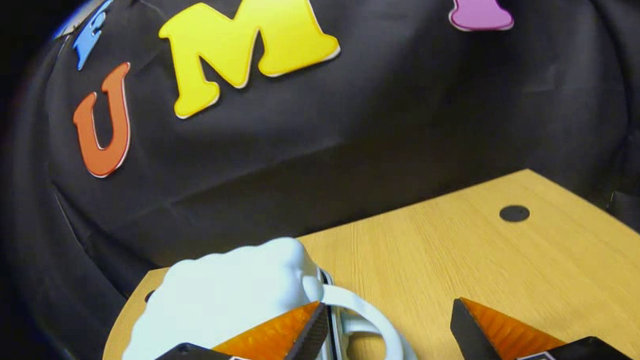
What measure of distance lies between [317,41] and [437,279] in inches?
17.79

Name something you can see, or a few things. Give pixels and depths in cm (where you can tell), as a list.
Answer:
- small pale suitcase (226, 298)
- wooden table (537, 267): 21.3 cm

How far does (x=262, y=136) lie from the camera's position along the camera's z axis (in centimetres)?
43.7

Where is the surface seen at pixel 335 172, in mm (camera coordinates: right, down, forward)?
(27, -15, 455)

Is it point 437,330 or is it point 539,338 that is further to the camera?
point 437,330

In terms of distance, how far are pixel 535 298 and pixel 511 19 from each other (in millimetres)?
544

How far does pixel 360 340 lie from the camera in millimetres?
246

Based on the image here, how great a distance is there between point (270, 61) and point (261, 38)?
0.058m

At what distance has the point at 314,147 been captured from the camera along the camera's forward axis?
0.436 meters

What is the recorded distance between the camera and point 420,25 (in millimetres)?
332

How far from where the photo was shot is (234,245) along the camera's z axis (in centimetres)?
54.0

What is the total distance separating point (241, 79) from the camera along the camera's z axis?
40.3 centimetres

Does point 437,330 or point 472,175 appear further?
point 472,175

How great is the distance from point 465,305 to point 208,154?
1.588 ft

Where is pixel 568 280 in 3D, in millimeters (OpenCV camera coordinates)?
(285, 137, 166)

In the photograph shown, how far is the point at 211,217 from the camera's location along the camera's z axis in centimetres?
51.5

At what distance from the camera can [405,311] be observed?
0.837ft

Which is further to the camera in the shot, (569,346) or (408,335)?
(408,335)
